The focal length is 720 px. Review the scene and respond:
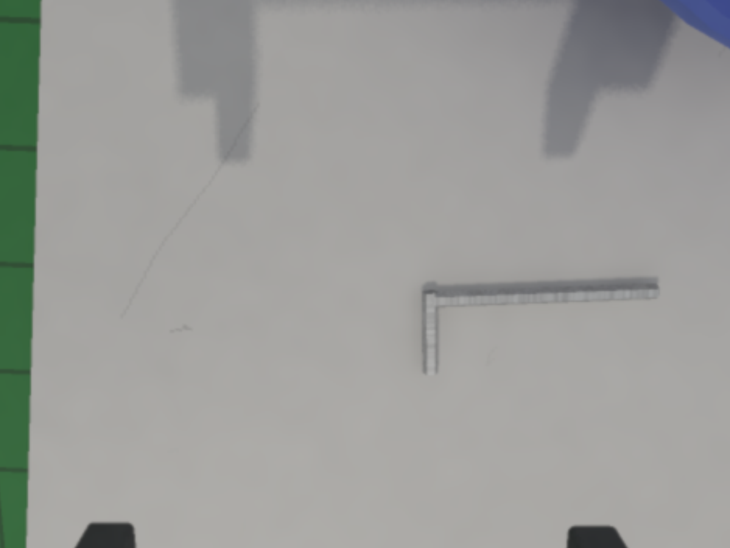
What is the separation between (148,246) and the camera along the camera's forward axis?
0.214 m

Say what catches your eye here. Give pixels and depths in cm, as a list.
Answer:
- hex key [514,298]: 21.6 cm

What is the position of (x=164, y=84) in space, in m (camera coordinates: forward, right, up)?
(0.202, -0.057, 0.053)

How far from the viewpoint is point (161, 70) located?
0.659 feet

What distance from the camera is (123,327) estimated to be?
22.0cm

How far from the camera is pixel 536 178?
0.212 metres

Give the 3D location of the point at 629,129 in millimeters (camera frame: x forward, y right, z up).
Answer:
(209, 75, 41)

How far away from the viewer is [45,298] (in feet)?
0.711

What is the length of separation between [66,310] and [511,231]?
138 mm

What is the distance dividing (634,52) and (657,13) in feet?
0.037

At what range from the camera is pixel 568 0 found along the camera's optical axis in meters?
0.200

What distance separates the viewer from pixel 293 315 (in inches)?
8.68

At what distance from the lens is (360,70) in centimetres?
20.3
